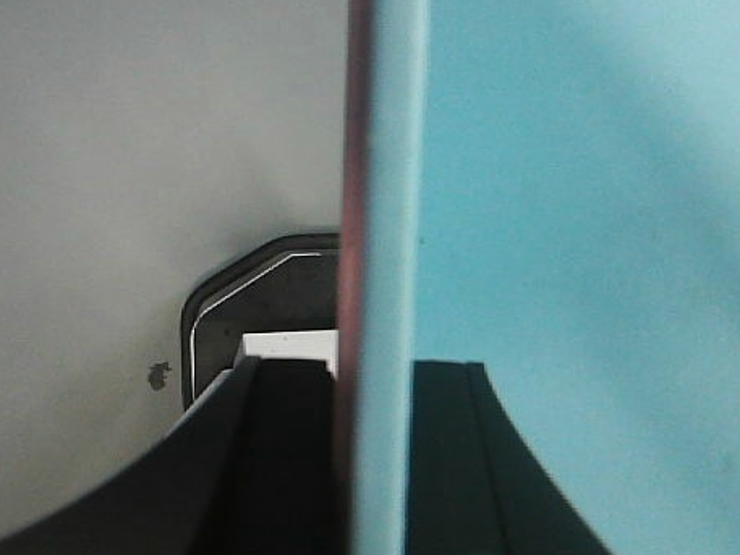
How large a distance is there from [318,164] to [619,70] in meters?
0.844

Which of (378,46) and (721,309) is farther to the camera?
(721,309)

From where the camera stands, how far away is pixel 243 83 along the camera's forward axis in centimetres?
99.4

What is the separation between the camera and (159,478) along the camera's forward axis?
86 millimetres

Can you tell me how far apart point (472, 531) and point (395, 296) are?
0.026 metres

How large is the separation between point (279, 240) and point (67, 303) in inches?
13.20

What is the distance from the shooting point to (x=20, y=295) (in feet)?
3.364

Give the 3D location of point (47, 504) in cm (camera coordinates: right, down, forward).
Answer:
(-41.5, 29.2, 103.9)

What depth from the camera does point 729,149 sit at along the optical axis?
0.612 feet

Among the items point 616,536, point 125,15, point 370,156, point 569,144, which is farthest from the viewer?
point 125,15

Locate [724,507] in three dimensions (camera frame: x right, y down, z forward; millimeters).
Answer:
(88, 57, 206)

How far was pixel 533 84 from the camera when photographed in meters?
0.176

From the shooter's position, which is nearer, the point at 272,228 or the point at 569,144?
the point at 569,144

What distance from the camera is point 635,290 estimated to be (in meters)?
0.195

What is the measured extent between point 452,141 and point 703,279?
70 millimetres

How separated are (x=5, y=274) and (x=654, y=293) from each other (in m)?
0.985

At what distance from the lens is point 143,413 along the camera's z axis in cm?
105.5

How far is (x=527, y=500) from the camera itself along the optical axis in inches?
3.43

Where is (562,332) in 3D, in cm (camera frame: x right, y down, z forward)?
(4.8, 1.4, 20.0)

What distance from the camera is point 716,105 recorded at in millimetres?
185

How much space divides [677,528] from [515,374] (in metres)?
0.056

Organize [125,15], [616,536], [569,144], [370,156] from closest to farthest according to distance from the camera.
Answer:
[370,156], [569,144], [616,536], [125,15]

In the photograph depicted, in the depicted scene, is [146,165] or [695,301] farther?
[146,165]
